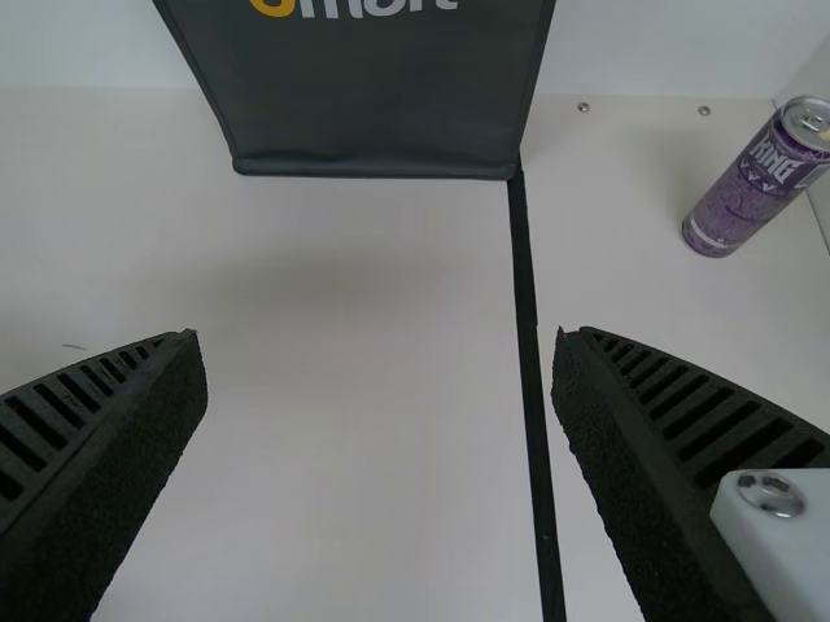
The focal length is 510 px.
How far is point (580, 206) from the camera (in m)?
0.525
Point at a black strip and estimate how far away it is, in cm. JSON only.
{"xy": [520, 230], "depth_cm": 51.1}
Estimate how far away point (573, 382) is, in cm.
10.3
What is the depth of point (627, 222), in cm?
51.8
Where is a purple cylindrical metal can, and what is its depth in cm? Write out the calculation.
Pixel: (785, 158)
Endpoints: (740, 155), (787, 202)
Apparent size = sqrt((787 - 740)**2 + (202 - 155)**2) = 66 px
True size ~ 5.3 cm
Distance from the camera = focal length * true size / apparent size = 510 * 5.3 / 66 = 41.0 cm
